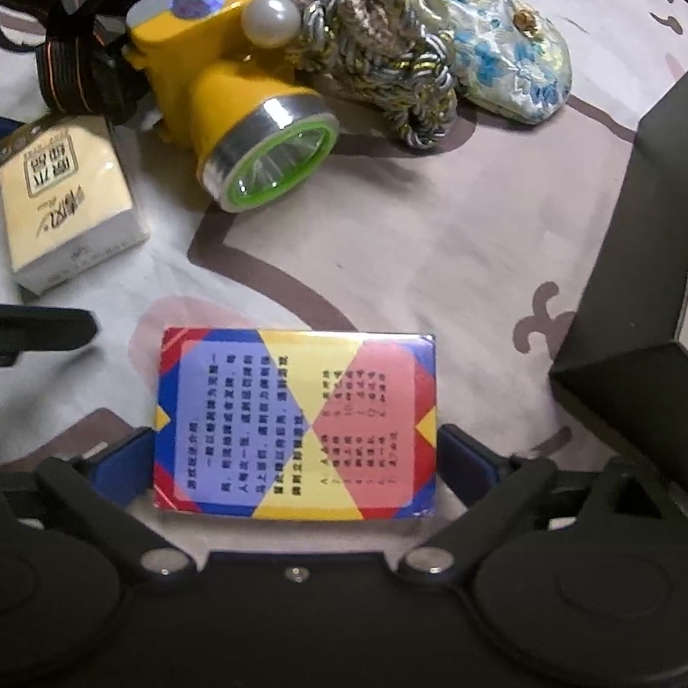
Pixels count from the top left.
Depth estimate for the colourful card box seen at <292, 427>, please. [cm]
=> Roughly 12.2 cm.
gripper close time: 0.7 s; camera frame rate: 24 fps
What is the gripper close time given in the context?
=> The gripper close time is 0.7 s.
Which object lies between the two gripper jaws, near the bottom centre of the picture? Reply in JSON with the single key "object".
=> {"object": "colourful card box"}
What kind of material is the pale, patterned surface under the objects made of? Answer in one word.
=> Fabric
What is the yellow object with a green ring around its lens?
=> A headlamp
